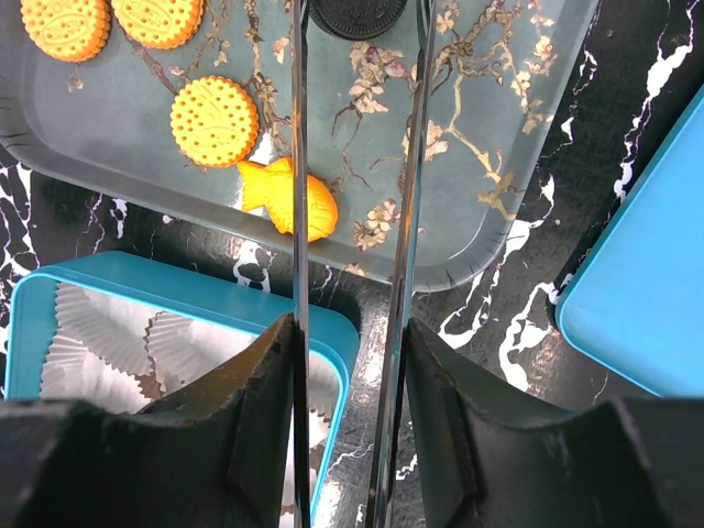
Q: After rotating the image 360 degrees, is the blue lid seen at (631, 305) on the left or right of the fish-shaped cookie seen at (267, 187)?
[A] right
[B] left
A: A
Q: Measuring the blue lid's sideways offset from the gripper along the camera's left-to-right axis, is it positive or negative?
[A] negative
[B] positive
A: B
